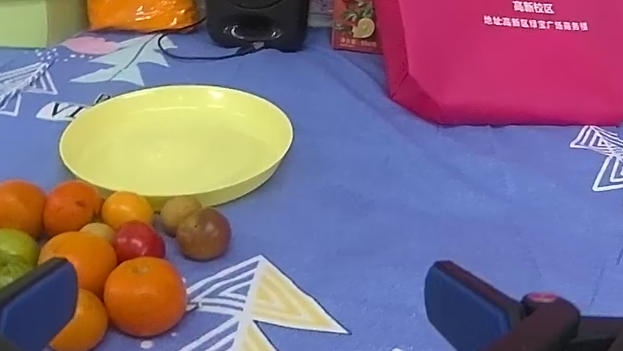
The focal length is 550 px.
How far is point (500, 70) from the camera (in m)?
0.468
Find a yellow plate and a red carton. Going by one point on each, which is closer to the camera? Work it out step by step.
Yellow plate: pixel (212, 145), depth ≈ 44.3 cm
Red carton: pixel (354, 25), depth ≈ 61.2 cm
Comparison: 44.3 < 61.2
Answer: yellow plate
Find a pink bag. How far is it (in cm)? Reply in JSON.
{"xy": [509, 2], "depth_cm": 48.5}
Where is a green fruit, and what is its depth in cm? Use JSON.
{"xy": [16, 244], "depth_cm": 27.6}
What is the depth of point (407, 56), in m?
0.462
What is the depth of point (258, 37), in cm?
63.0
